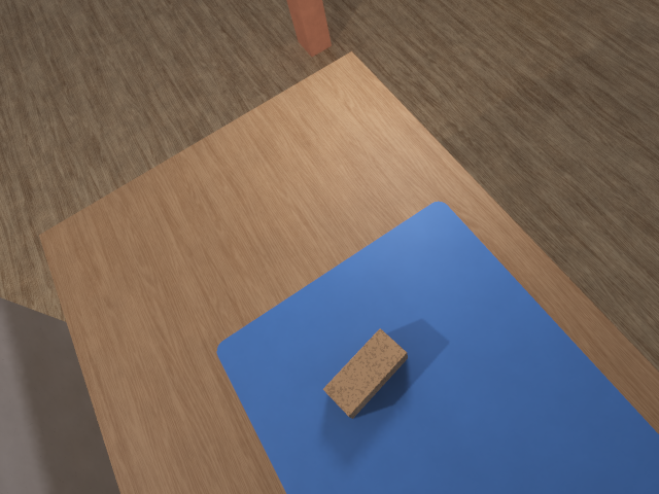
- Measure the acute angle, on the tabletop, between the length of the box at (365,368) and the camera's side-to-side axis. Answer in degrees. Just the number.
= 45
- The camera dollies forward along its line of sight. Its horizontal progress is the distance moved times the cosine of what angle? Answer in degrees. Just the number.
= 64
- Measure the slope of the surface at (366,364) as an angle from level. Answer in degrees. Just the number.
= 0
